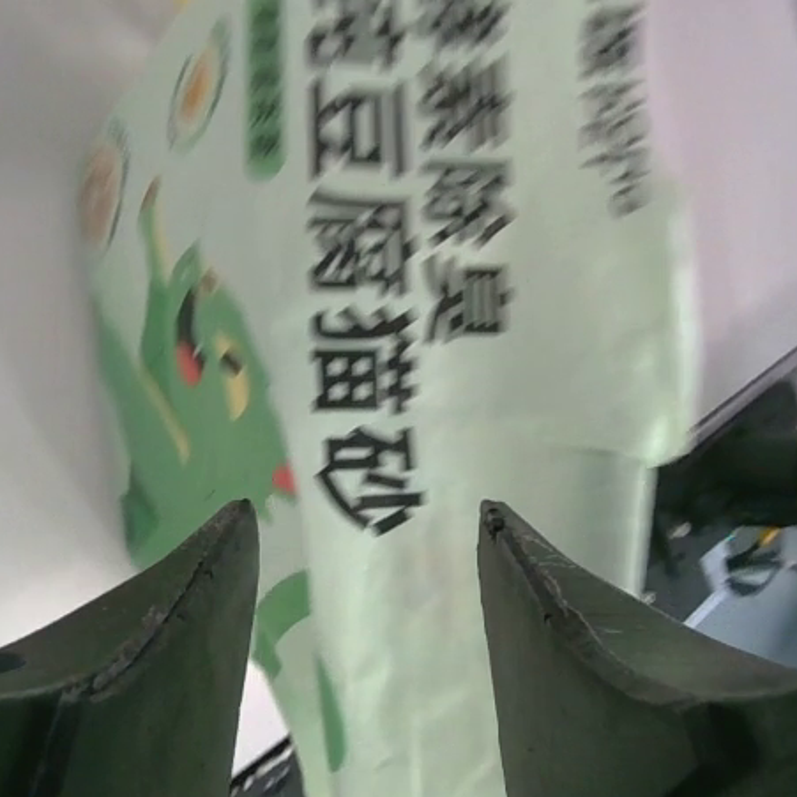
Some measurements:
fingertips to the light green printed bag @ (379, 211) under 40 millimeters?
A. Yes
B. No
Answer: B.
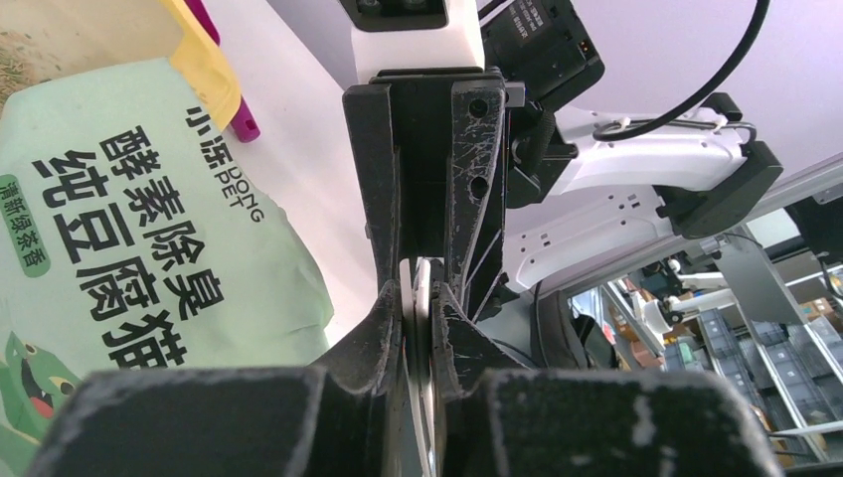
fingertips to the light green printed bag @ (159, 270) under 200 millimeters?
A. No
B. Yes
Answer: B.
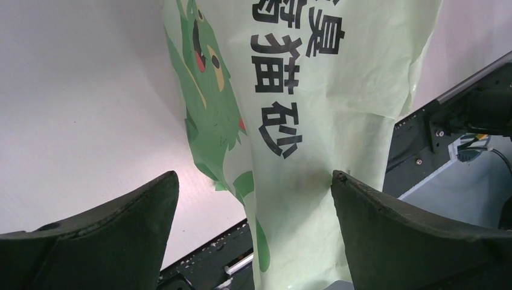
fingertips to the bag @ (297, 69) under 40 millimeters?
A. Yes
B. No
Answer: B.
